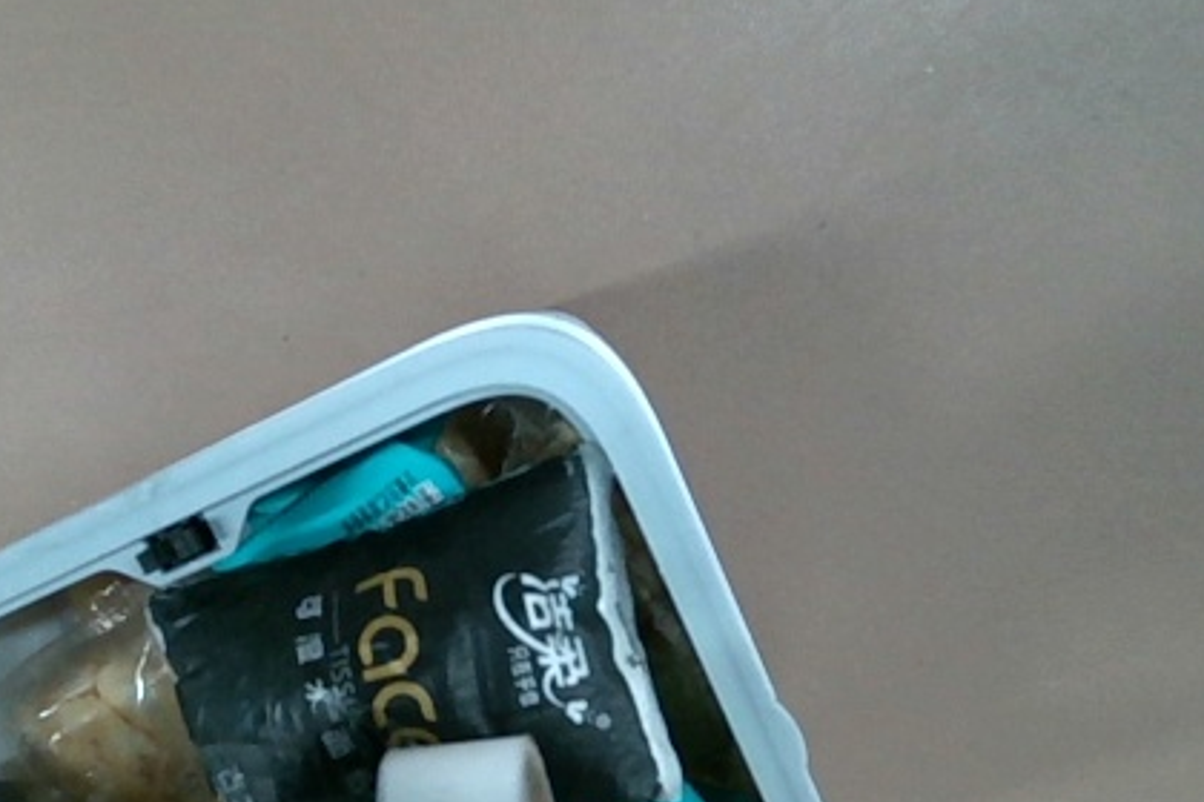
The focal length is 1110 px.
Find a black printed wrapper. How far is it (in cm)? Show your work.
Position in the image: (468, 622)
Opposite edges: (206, 764), (633, 622)
Size in the image = sqrt((633 - 206)^2 + (764 - 622)^2) = 450 px
Physical size: about 6.8 cm
Distance = focal length * physical size / size in the image = 1110 * 6.8 / 450 = 16.8 cm
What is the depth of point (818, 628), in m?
0.281
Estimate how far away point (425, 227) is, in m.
0.269
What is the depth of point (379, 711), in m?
0.162
